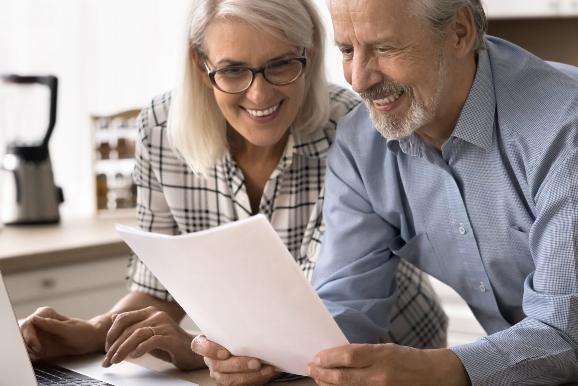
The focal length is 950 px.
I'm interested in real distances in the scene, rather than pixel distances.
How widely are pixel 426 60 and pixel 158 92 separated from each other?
2.36 metres

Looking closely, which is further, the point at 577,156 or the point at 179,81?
the point at 179,81

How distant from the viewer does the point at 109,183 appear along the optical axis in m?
3.30

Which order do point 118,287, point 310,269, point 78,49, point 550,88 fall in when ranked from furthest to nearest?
point 78,49, point 118,287, point 310,269, point 550,88

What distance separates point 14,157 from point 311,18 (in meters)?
1.50

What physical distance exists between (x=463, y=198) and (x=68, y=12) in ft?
7.36

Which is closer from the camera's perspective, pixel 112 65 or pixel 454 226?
pixel 454 226

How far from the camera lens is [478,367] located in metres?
1.15

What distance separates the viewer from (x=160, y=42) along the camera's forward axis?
360cm

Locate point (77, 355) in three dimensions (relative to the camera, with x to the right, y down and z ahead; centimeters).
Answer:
(-33, 25, 149)

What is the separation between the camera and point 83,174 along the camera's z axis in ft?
11.0

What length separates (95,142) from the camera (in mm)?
3176

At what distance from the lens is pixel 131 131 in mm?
3286

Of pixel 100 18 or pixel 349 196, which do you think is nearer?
pixel 349 196

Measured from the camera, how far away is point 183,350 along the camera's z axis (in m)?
1.38

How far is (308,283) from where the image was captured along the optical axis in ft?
3.37

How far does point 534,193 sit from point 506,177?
0.21 ft

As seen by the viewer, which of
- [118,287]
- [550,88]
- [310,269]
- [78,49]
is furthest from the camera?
[78,49]

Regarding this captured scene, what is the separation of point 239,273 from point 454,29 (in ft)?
1.70

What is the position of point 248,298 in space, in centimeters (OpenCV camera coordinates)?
(-5, 12, 111)

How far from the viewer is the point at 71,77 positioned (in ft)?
10.9

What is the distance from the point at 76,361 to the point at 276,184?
0.49m

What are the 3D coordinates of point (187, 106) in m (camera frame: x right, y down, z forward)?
(-0.18, -0.15, 1.69)
